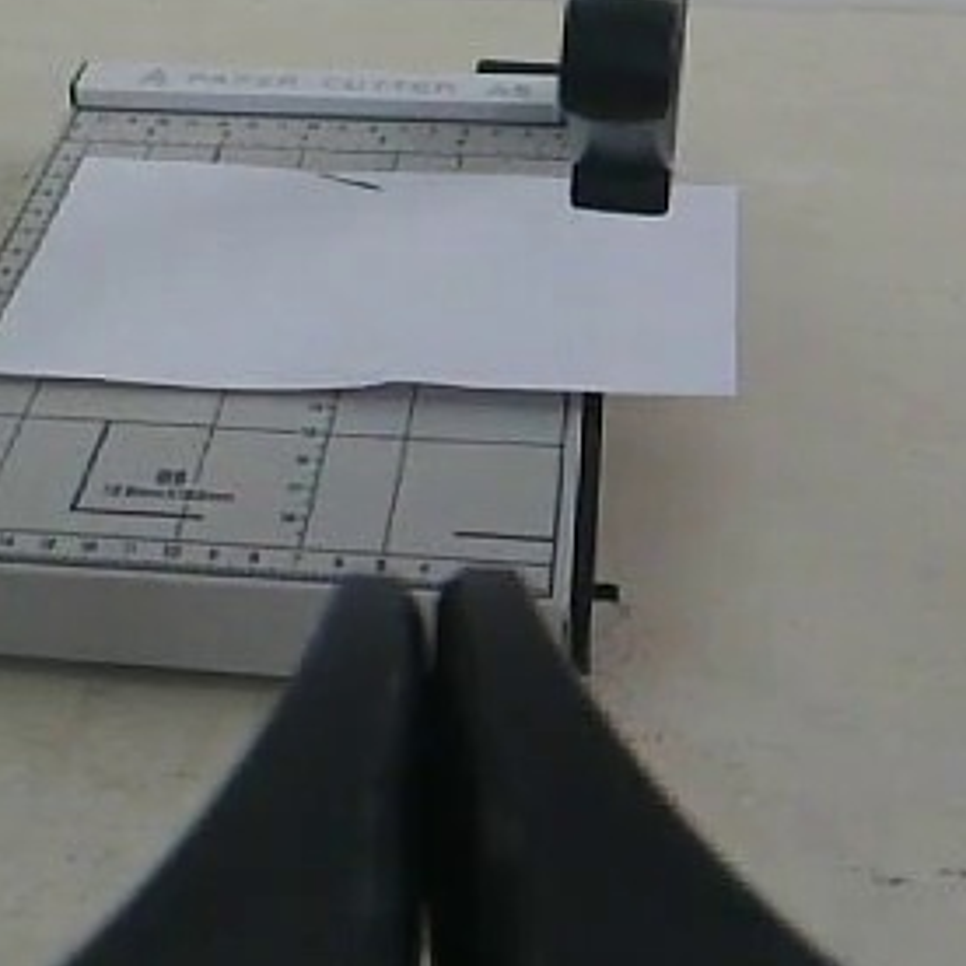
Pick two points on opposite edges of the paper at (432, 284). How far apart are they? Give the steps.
Real size ≈ 20.0 cm
Opposite edges: (30, 267), (733, 297)
Size in the image = √((733 − 30)² + (297 − 267)²) = 704 px
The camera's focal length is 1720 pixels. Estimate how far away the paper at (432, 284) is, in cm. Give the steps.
Depth = focal length × real size / size in the image = 1720 × 20.0 / 704 = 48.9 cm
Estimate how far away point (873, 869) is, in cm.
37.3
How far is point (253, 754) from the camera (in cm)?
9.1
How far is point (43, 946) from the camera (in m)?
0.367
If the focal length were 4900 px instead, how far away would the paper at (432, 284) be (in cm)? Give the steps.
Depth = focal length × real size / size in the image = 4900 × 20.0 / 704 = 139.2 cm
